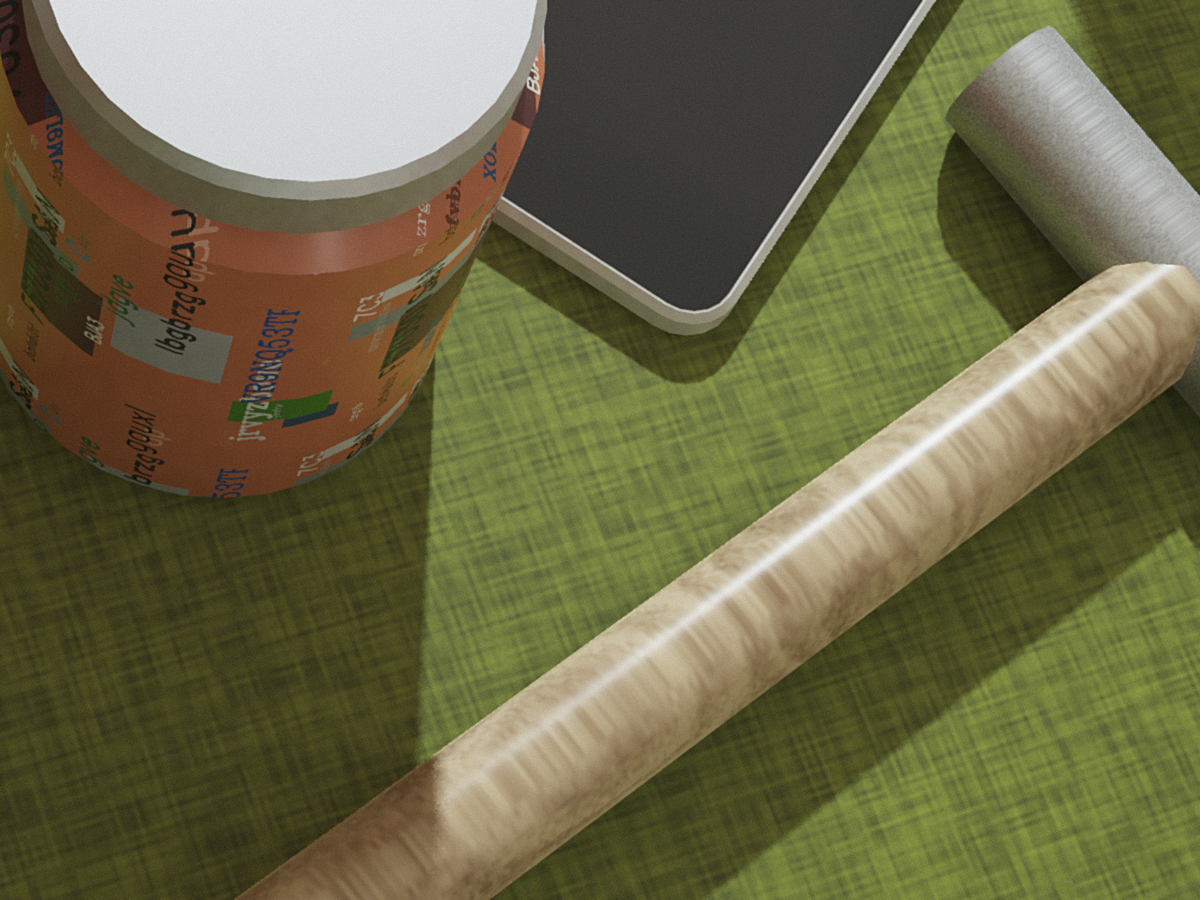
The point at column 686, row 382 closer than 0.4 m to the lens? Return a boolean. false
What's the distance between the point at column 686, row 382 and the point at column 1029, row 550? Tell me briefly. Roughly 0.071 m in a straight line.
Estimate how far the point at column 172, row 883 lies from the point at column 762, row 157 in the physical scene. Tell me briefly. ~0.176 m
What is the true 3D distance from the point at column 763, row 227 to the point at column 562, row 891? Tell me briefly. roughly 0.132 m
